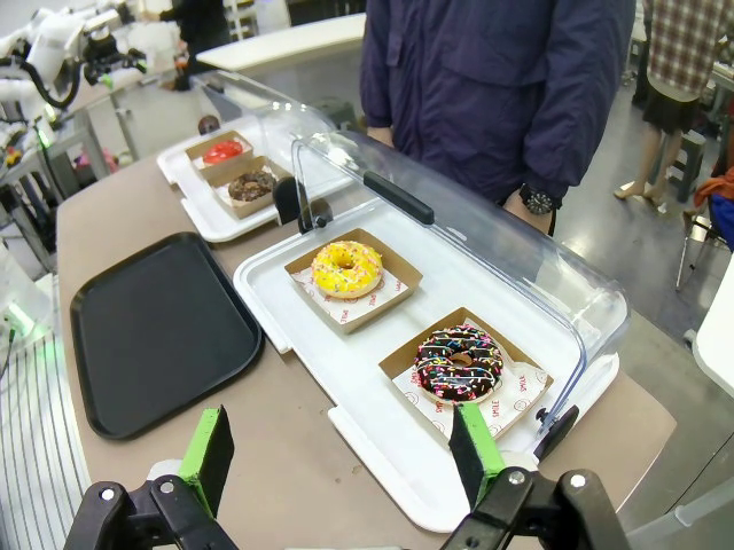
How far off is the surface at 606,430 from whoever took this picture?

Approximately 37.1 centimetres

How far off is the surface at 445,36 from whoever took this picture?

Approximately 53.8 centimetres

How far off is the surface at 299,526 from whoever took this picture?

Approximately 34.0 centimetres

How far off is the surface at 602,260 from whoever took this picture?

Approximately 169.1 centimetres

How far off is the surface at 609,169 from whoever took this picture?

Approximately 220.6 centimetres

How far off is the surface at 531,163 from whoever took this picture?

Approximately 56.2 centimetres

